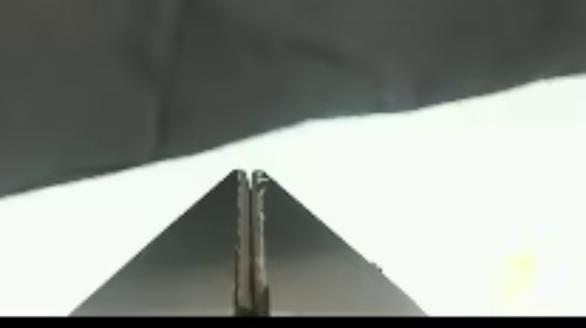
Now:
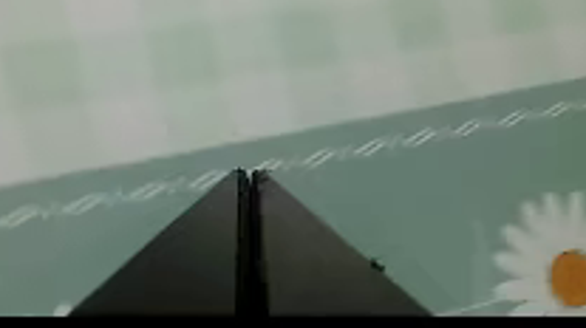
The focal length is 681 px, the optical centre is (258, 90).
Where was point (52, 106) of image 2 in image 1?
out of view
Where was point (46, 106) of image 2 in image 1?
out of view
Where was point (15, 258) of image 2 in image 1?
out of view
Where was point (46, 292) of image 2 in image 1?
out of view
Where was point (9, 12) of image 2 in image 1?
out of view
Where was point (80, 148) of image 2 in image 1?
out of view
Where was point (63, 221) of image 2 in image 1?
out of view
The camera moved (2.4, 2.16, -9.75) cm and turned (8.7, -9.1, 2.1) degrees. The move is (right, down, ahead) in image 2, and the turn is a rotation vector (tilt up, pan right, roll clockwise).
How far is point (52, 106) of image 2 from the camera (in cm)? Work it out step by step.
In image 1: out of view, so can't triangulate
Depth ≈ 38.2 cm
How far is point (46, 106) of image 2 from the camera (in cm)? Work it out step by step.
In image 1: out of view, so can't triangulate
Depth ≈ 38.2 cm
